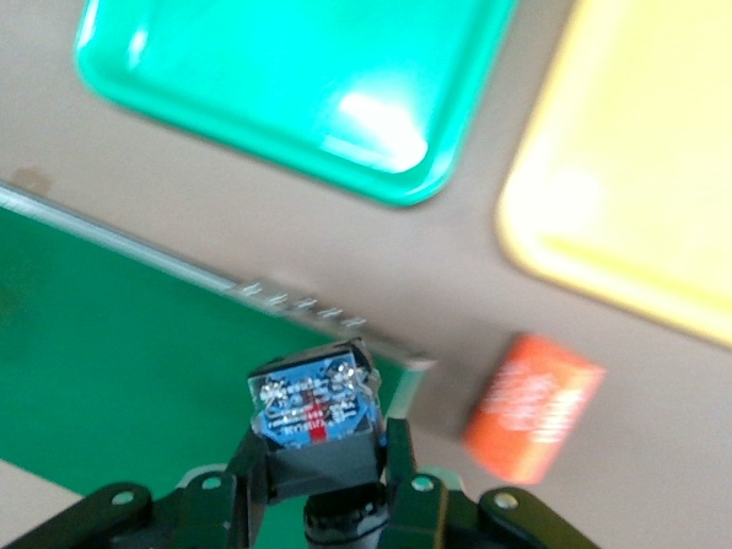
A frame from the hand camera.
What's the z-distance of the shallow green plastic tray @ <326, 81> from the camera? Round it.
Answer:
31 cm
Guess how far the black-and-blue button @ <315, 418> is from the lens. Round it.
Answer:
14 cm
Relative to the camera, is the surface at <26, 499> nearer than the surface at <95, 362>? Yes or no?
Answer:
no
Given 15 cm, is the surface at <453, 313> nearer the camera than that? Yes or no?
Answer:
no
